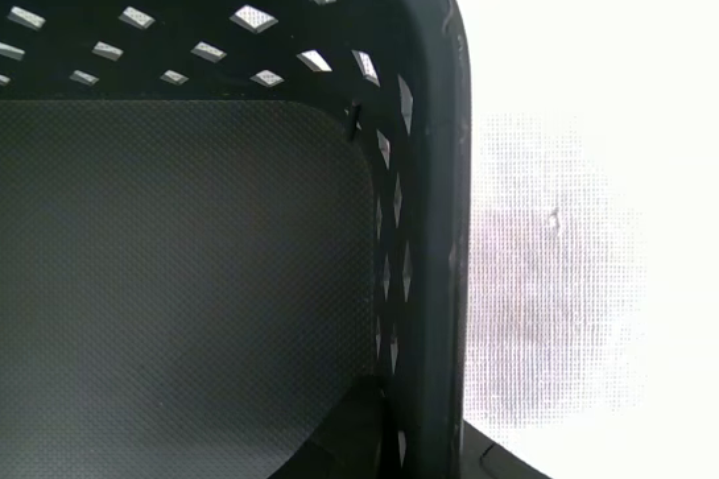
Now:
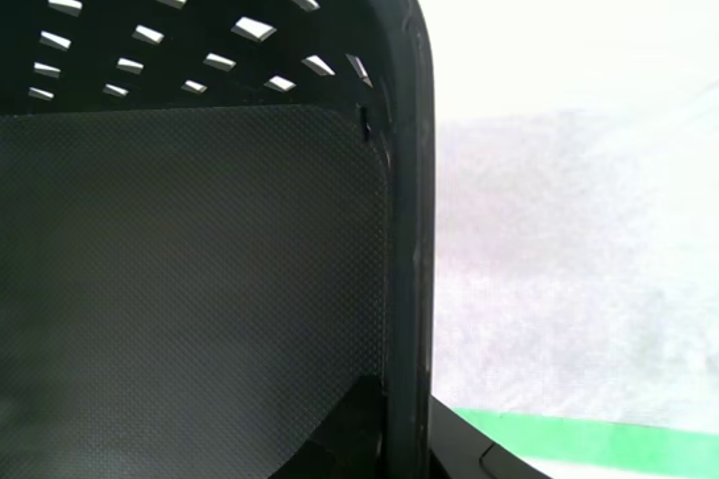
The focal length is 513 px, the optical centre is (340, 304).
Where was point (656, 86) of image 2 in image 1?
out of view
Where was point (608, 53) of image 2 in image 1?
out of view
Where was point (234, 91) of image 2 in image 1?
moved
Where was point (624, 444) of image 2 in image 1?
out of view
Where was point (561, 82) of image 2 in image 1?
out of view
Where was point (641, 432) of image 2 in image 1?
out of view
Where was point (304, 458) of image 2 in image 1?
on the gripper
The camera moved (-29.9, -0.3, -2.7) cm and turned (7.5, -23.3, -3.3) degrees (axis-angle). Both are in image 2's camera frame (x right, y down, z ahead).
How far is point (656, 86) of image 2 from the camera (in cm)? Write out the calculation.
Same point in image 1: out of view, so can't triangulate
Estimated depth ~ 22.6 cm
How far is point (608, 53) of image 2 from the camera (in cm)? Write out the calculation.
Same point in image 1: out of view, so can't triangulate
Estimated depth ~ 23.4 cm
